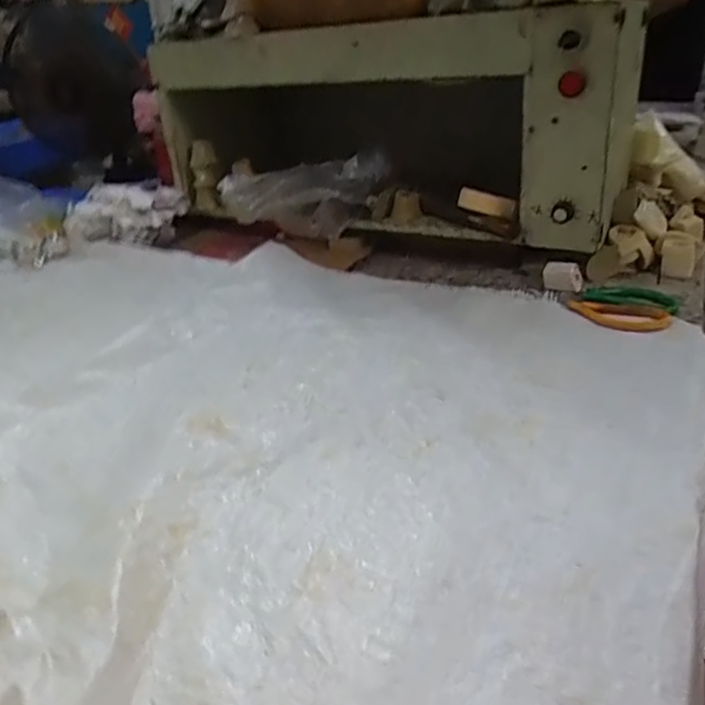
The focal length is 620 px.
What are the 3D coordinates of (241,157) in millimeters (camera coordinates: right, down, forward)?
(-186, -327, 1036)

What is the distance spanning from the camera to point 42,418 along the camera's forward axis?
0.602m

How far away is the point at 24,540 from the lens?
0.464 m

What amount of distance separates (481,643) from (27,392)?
0.502 m

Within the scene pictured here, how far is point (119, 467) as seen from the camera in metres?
0.522

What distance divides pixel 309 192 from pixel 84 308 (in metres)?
0.351

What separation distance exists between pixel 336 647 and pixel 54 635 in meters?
0.174

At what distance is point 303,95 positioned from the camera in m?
0.877

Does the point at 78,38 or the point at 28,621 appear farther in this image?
the point at 78,38

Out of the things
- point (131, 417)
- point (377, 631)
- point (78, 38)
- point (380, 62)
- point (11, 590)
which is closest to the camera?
point (377, 631)

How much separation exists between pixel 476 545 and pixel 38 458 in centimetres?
38.8

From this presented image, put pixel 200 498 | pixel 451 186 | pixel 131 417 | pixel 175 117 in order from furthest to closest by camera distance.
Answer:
pixel 175 117
pixel 451 186
pixel 131 417
pixel 200 498

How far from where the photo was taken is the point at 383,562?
1.387 feet

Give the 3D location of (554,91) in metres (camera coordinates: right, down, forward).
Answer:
(0.230, -0.298, 0.703)

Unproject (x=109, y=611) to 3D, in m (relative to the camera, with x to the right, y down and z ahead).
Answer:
(-0.150, 0.160, 0.385)

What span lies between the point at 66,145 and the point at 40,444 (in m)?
1.310

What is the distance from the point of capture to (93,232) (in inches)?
40.98

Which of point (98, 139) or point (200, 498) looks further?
point (98, 139)

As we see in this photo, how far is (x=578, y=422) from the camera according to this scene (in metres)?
0.545

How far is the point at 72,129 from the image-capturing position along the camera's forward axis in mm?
1590

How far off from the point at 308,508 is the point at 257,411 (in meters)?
0.148

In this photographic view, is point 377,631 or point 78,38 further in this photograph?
point 78,38

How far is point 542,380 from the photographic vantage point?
61.2 centimetres
